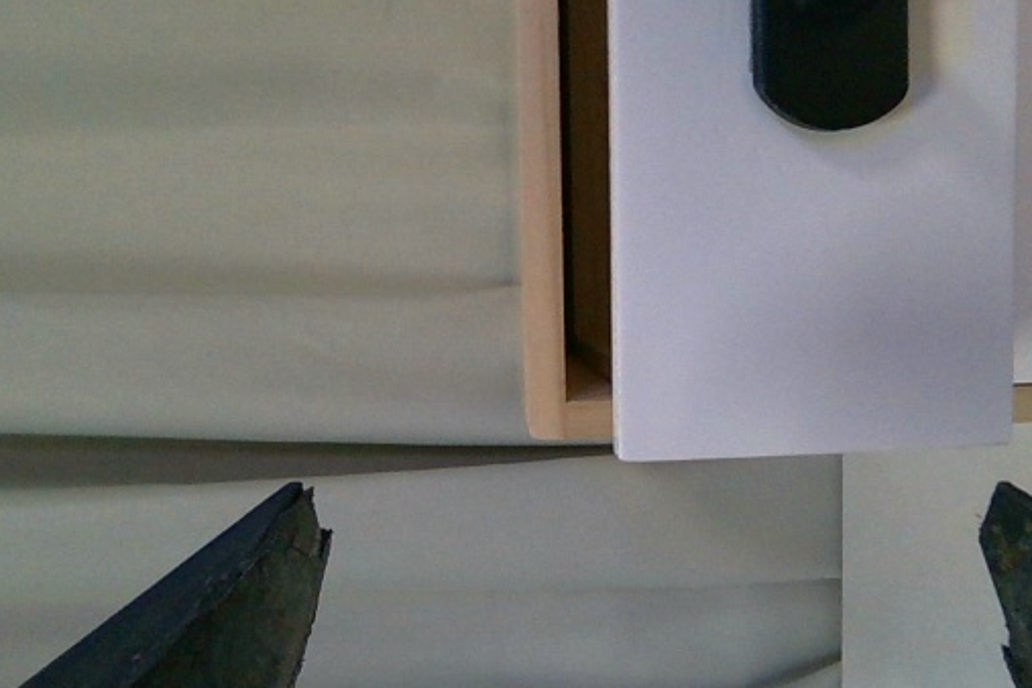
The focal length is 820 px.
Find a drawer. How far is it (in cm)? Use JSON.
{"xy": [809, 255], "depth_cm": 14.9}
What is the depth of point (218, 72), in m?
0.457
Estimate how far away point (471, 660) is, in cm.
48.2
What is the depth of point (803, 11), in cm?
14.1
